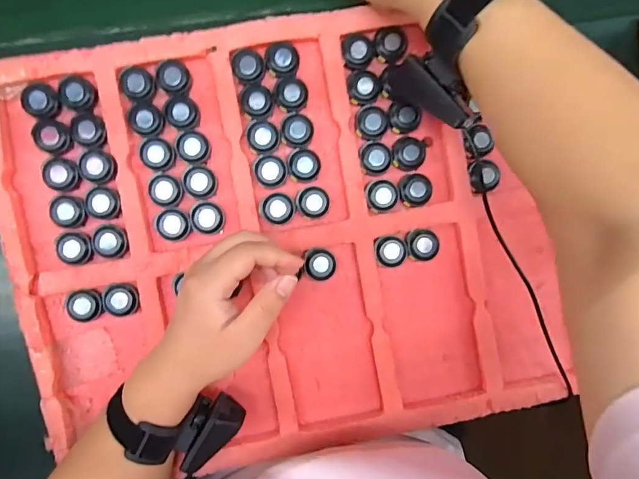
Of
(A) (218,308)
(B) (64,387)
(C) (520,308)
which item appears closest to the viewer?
(A) (218,308)

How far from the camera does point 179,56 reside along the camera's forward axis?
1.166ft

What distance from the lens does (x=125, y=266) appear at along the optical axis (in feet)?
1.165

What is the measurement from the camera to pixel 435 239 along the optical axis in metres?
0.388

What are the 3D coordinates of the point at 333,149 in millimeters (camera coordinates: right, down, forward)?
(13, -82, 384)

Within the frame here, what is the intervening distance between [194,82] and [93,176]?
12.0cm

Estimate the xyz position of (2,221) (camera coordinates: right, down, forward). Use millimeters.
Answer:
(-267, -15, 341)

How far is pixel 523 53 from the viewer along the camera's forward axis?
0.264 meters

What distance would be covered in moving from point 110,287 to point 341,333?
21.1 cm

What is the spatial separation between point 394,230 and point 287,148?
0.401 ft

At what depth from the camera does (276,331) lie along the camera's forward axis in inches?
14.63

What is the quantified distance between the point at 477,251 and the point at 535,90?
162 millimetres

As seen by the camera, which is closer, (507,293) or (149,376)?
(149,376)

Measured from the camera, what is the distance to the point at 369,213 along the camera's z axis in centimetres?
37.9

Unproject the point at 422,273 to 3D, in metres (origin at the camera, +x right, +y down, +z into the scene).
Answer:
(0.097, 0.033, 0.397)

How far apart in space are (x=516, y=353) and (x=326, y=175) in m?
0.250

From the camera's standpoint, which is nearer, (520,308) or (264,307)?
(264,307)

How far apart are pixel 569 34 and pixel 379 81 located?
15.5cm

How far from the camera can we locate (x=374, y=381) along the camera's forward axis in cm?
38.9

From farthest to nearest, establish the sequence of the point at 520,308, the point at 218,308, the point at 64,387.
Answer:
the point at 520,308 > the point at 64,387 > the point at 218,308

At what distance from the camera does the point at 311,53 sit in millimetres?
379

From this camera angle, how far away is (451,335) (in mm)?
400
